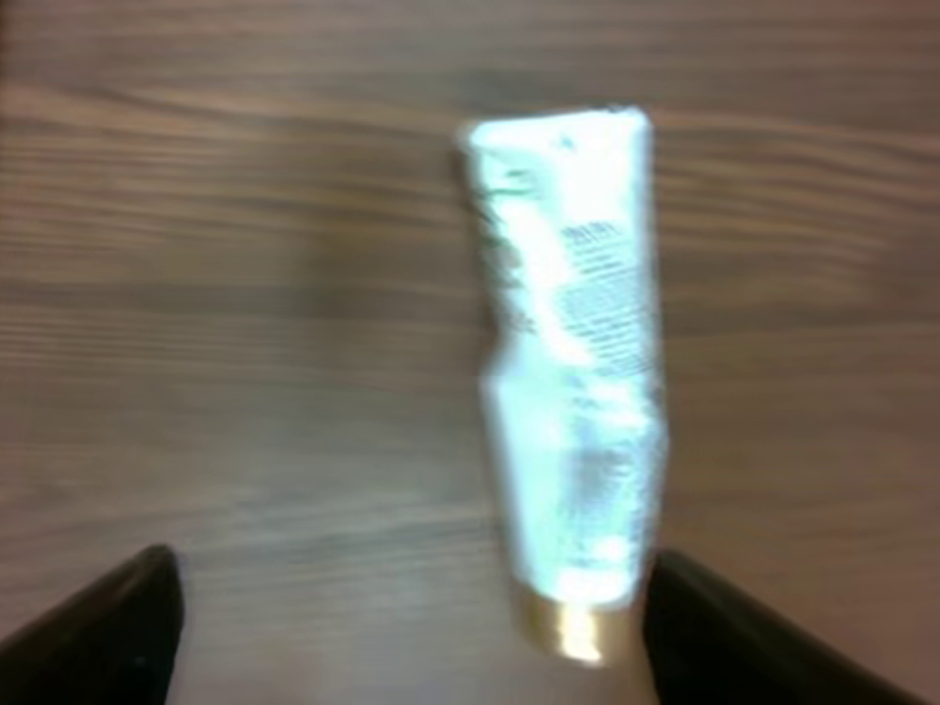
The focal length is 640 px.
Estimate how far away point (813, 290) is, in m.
0.267
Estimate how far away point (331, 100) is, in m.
0.235
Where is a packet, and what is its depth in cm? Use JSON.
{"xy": [557, 165], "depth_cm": 23.4}
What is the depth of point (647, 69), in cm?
23.8
